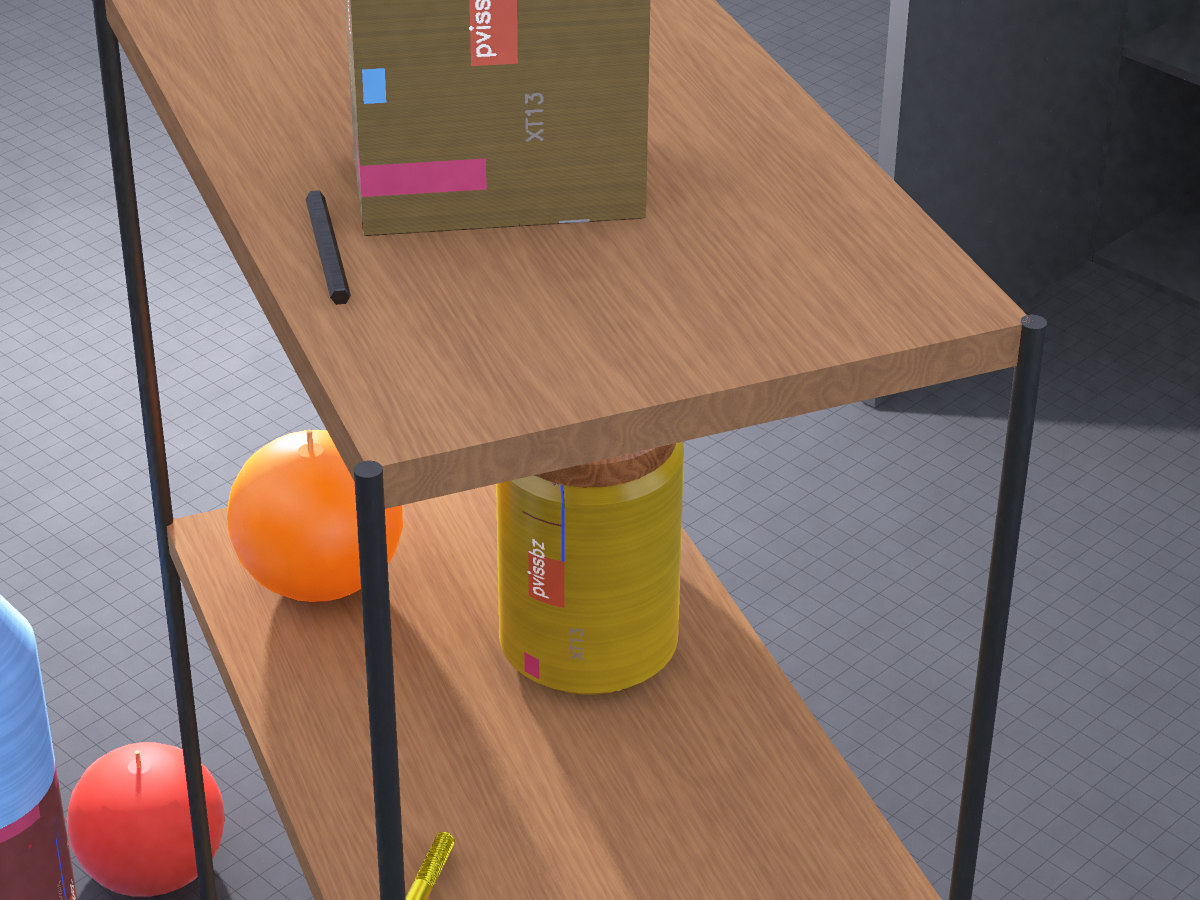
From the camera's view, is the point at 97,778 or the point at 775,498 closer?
the point at 97,778

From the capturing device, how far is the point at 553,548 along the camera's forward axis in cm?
102.2

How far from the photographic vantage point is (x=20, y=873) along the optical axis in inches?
47.89

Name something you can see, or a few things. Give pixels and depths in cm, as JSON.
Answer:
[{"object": "jar", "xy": [592, 570], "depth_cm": 102.5}]

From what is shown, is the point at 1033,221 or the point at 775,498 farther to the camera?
the point at 1033,221

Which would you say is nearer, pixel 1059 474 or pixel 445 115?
pixel 445 115

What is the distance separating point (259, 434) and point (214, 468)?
0.156 ft

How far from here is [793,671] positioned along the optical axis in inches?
60.17

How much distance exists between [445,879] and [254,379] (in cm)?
85.0

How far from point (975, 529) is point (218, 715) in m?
0.508

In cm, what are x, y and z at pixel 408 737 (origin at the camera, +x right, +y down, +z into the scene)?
(-8.0, 12.0, 104.9)

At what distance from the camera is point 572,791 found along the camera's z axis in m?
1.023

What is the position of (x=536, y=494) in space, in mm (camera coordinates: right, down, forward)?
(-26, 18, 1011)

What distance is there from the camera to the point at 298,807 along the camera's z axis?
3.328 feet

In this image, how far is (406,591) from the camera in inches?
44.40

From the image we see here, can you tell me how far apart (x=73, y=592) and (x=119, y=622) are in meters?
0.045

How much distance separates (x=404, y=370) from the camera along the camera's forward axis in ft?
2.563

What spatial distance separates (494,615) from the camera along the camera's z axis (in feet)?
3.656
